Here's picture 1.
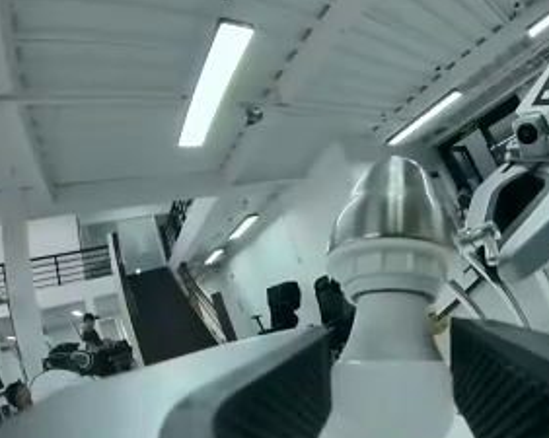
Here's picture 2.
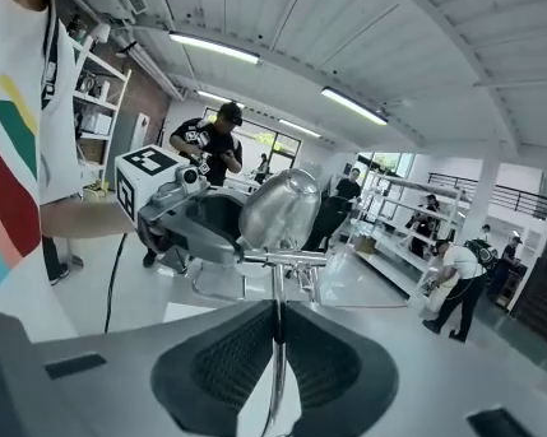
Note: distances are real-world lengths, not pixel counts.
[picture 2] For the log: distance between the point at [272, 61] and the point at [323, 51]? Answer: Roughly 0.77 m.
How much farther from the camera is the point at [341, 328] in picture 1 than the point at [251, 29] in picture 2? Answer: 0.98 m.
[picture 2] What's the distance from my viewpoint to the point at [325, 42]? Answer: Roughly 1.74 m.
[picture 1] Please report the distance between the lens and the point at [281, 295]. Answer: Roughly 4.91 m.
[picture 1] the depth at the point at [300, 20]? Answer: Roughly 1.96 m.
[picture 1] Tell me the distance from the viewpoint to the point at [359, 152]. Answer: Roughly 3.94 m.
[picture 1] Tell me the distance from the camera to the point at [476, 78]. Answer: Roughly 3.26 m.
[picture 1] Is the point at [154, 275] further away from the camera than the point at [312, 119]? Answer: Yep.
